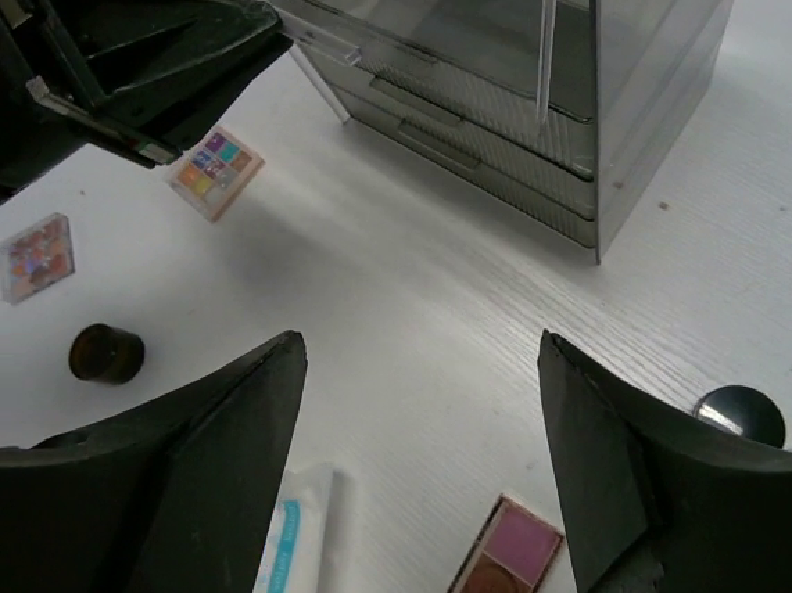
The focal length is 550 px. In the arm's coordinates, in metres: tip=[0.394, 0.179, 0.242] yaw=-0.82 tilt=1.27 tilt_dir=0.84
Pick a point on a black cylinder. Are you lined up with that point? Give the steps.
Black cylinder: pixel (106, 353)
Spot straight below the gripper: (523, 433)
Offset right in the picture ≈ -0.318 m
Offset up in the picture ≈ 0.060 m
Picture right, in the arm's axes = (cos(yaw), sin(yaw)) = (cos(-0.82), sin(-0.82)) = (0.682, -0.731)
Picture up, in the arm's axes = (-sin(yaw), cos(yaw)) = (0.731, 0.682)
Move = offset right · picture right + offset up · picture up = -0.318 · (0.682, -0.731) + 0.060 · (0.731, 0.682) = (-0.173, 0.273) m
Goal = tip + move = (0.394, 0.179) + (-0.173, 0.273) = (0.221, 0.452) m
Distance to move = √((-0.173)² + 0.273²) = 0.323 m
Lined up (within 0.02 m)? 0.323 ≥ 0.02, so no
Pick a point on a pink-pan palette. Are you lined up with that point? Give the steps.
Pink-pan palette: pixel (516, 547)
Spot straight below the gripper: (523, 433)
Offset right in the picture ≈ -0.008 m
Offset up in the picture ≈ -0.068 m
Picture right, in the arm's axes = (cos(yaw), sin(yaw)) = (cos(-0.82), sin(-0.82)) = (0.682, -0.731)
Picture up, in the arm's axes = (-sin(yaw), cos(yaw)) = (0.731, 0.682)
Move = offset right · picture right + offset up · picture up = -0.008 · (0.682, -0.731) + (-0.068) · (0.731, 0.682) = (-0.055, -0.041) m
Goal = tip + move = (0.394, 0.179) + (-0.055, -0.041) = (0.339, 0.138) m
Distance to move = √((-0.055)² + (-0.041)²) = 0.069 m
Lined up (within 0.02 m)? 0.069 ≥ 0.02, so no
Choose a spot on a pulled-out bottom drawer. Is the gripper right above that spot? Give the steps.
Pulled-out bottom drawer: pixel (580, 229)
Spot straight below the gripper: (523, 433)
Offset right in the picture ≈ 0.047 m
Offset up in the picture ≈ 0.125 m
Picture right, in the arm's axes = (cos(yaw), sin(yaw)) = (cos(-0.82), sin(-0.82)) = (0.682, -0.731)
Picture up, in the arm's axes = (-sin(yaw), cos(yaw)) = (0.731, 0.682)
Move = offset right · picture right + offset up · picture up = 0.047 · (0.682, -0.731) + 0.125 · (0.731, 0.682) = (0.123, 0.051) m
Goal = tip + move = (0.394, 0.179) + (0.123, 0.051) = (0.517, 0.230) m
Distance to move = √(0.123² + 0.051²) = 0.133 m
Lined up (within 0.02 m)? 0.133 ≥ 0.02, so no
